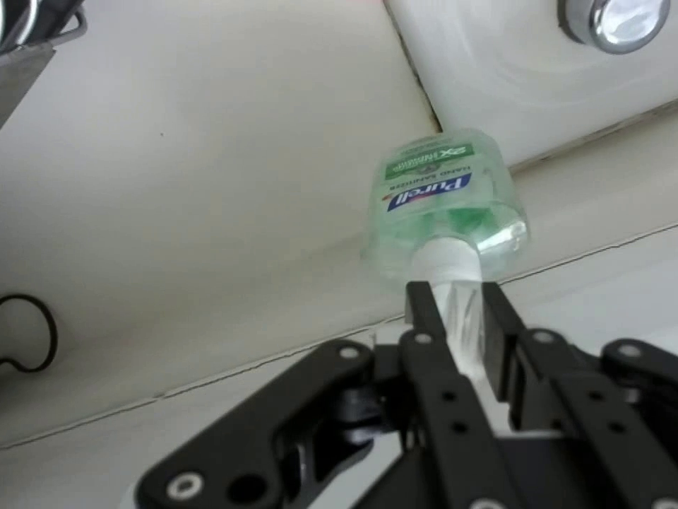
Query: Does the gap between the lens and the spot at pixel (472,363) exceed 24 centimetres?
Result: no
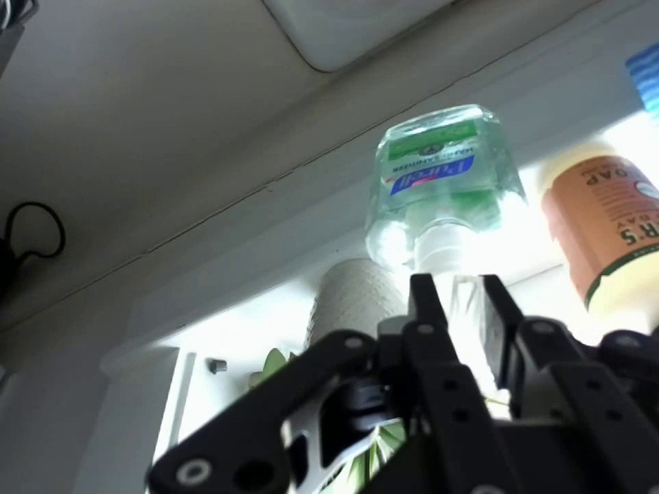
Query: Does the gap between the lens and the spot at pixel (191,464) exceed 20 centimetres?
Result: no
